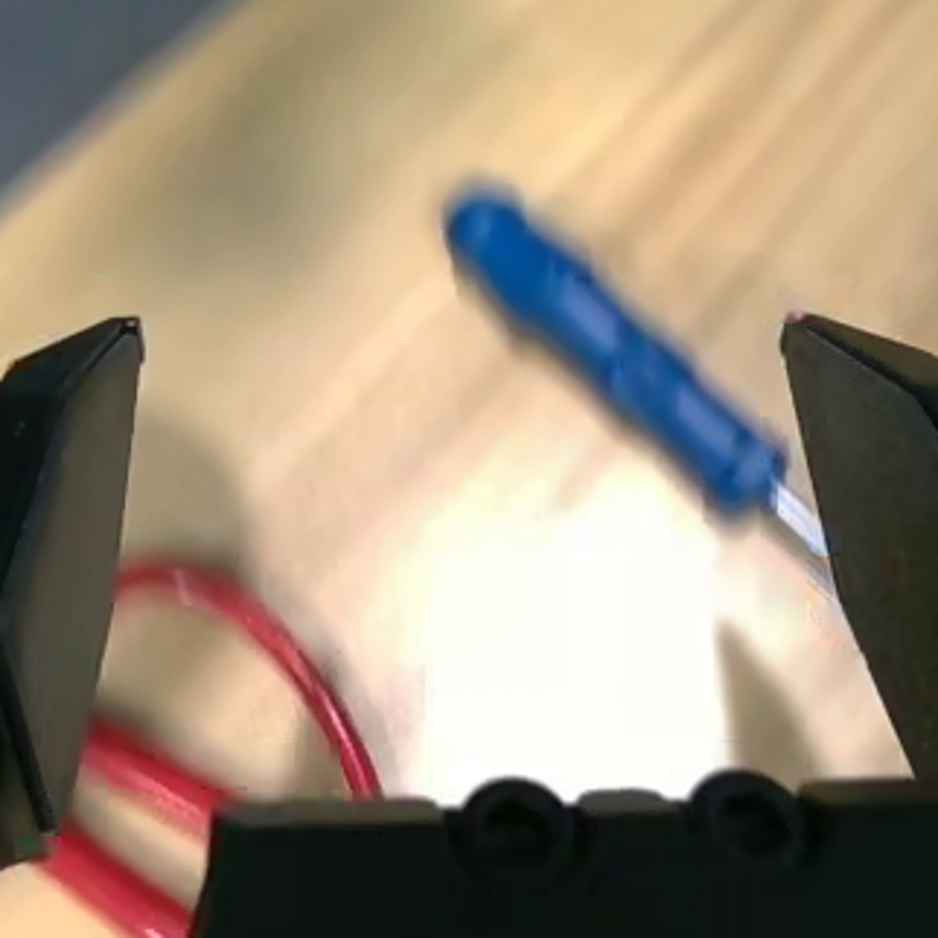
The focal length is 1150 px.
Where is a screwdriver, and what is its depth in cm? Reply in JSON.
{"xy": [540, 281], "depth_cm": 23.8}
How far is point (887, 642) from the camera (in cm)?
10.2
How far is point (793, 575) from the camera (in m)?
0.210
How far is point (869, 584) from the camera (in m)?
0.106
